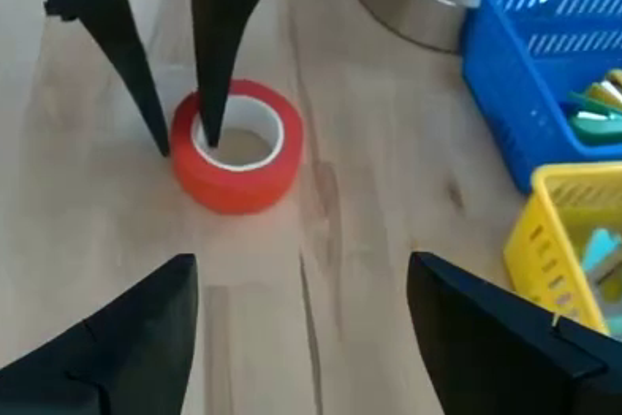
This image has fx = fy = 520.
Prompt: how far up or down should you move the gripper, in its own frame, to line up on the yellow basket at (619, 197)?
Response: down 2.3 centimeters

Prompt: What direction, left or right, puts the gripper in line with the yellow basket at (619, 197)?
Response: right

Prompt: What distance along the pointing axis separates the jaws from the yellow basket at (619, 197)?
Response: 11.3 centimeters

